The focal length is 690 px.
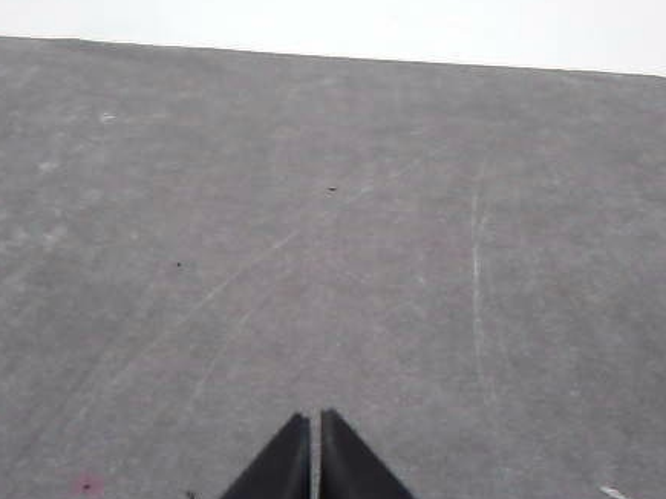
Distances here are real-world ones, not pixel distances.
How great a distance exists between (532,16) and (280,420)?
1.744ft

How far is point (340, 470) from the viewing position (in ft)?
0.326

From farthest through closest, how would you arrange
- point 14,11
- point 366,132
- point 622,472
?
point 14,11
point 366,132
point 622,472

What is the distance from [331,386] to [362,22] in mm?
464

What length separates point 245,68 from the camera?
64.5cm

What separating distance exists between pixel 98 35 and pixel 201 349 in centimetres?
46.8

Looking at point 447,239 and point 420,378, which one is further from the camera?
point 447,239

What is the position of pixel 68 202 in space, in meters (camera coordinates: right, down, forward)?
(-0.157, -0.028, 0.409)

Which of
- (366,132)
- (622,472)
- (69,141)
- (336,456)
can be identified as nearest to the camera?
(336,456)

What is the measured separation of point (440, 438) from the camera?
0.903ft

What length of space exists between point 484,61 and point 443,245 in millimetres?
355

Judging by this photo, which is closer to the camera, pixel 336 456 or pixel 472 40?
pixel 336 456

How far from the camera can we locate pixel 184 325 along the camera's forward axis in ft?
1.057

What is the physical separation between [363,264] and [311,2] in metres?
0.369

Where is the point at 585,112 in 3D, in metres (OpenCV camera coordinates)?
(0.218, -0.118, 0.611)

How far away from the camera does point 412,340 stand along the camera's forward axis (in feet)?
1.067

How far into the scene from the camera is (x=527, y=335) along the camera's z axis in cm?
33.6

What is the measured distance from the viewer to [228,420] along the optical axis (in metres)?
0.274

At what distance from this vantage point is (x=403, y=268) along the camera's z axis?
0.378m

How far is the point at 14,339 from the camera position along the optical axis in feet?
0.997

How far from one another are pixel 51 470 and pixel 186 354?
0.252 feet

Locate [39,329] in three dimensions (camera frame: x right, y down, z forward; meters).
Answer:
(-0.133, 0.036, 0.311)

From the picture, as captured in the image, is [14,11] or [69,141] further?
[14,11]
